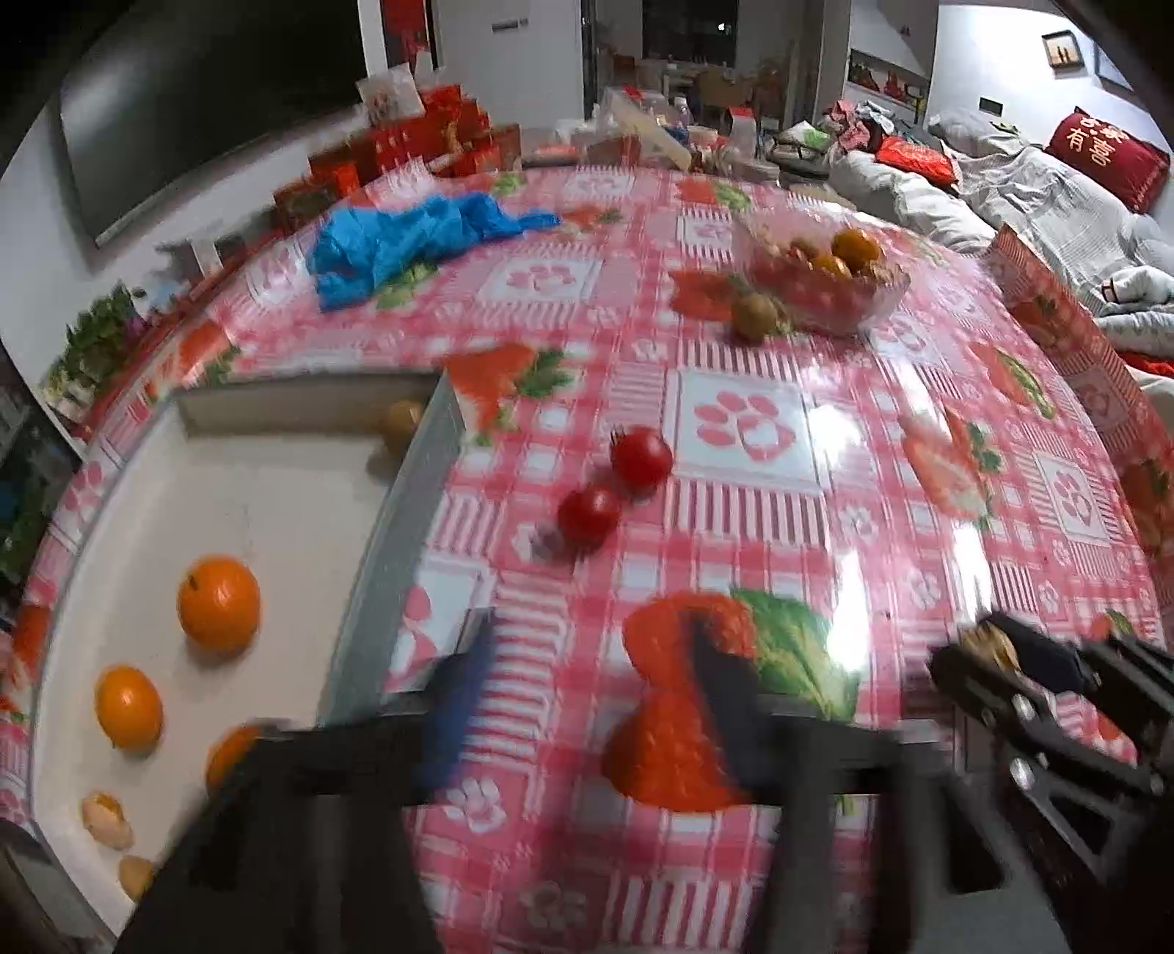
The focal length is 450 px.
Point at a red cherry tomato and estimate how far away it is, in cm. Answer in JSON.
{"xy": [642, 459], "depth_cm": 16.7}
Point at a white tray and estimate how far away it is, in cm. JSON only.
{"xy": [279, 475], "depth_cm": 18.2}
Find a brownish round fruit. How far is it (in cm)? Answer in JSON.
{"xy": [401, 419], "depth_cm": 16.7}
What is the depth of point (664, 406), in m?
0.205
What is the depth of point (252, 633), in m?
0.132
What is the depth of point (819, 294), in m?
0.220
